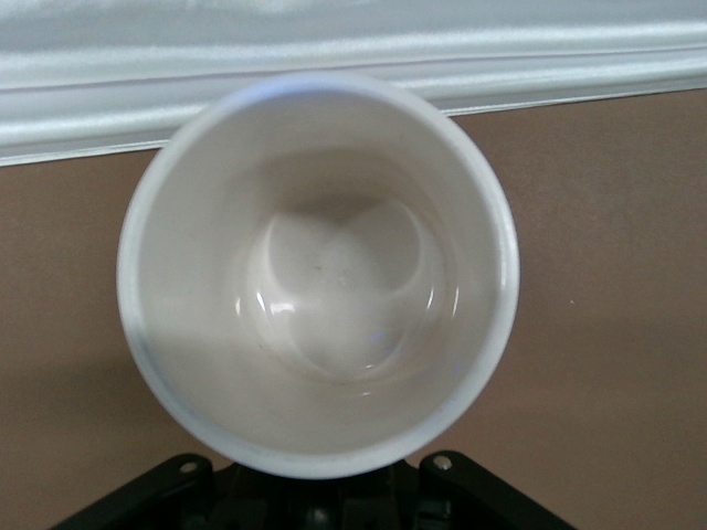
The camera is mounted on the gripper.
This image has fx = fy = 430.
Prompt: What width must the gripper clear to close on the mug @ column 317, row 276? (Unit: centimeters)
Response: 9.7 centimeters

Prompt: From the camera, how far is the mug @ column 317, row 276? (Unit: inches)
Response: 7.5 inches

